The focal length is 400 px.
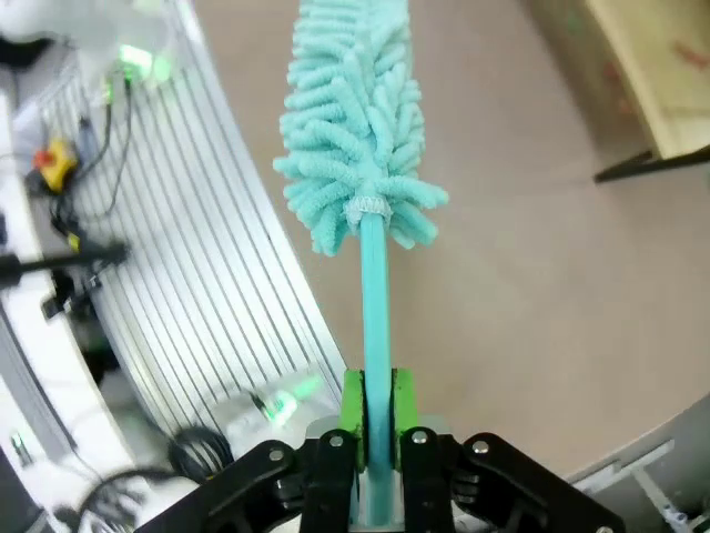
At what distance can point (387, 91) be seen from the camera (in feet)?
0.48

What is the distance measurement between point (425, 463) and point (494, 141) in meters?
0.43

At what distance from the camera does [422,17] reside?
427mm

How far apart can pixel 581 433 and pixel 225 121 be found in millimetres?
741

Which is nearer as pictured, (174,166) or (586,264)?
(586,264)

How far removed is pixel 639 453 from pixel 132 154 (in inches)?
40.06

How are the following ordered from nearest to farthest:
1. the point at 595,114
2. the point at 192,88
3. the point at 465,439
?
the point at 595,114 < the point at 465,439 < the point at 192,88

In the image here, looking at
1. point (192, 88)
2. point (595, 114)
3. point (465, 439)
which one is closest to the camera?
point (595, 114)

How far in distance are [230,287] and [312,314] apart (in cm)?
16.4

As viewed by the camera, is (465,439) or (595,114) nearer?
(595,114)

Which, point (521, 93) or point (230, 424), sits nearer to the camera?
point (521, 93)

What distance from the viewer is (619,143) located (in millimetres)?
392

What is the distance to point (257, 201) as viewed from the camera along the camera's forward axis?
2.138ft

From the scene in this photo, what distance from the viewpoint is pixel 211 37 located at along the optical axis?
0.50 metres

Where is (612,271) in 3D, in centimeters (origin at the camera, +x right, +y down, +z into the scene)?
(33.0, -0.8, 42.1)

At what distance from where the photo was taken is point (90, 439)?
71.3cm

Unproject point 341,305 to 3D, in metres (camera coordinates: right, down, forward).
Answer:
(-0.003, 0.035, 0.515)

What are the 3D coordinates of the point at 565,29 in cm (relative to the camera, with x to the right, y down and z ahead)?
(27.5, -30.9, 38.2)

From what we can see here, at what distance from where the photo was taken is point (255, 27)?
1.574 feet

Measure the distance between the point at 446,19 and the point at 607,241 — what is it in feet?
1.10

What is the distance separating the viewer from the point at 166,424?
756mm

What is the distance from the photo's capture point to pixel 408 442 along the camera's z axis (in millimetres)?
97

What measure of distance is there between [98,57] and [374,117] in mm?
675
